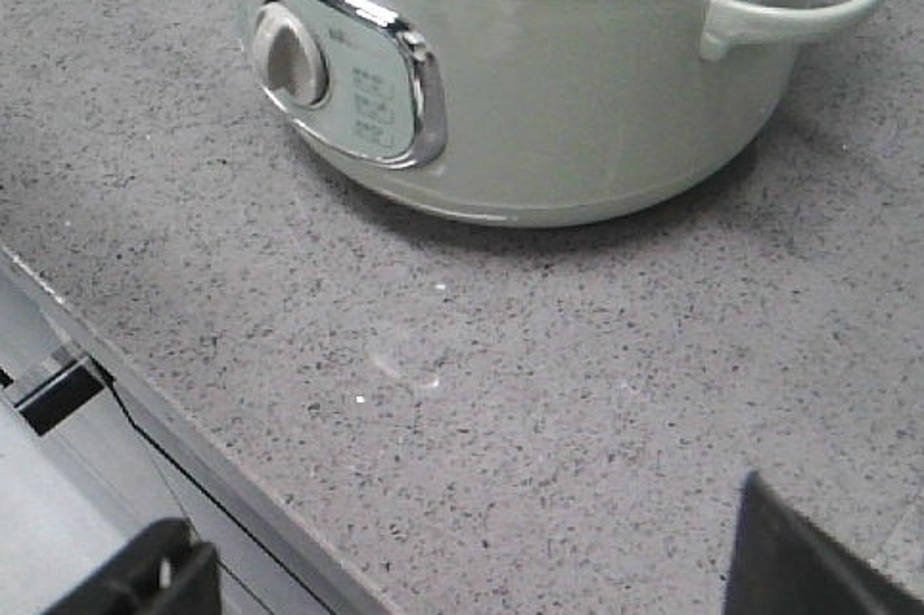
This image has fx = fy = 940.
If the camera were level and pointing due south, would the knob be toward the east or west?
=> east
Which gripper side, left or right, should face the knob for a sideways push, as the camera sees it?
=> left
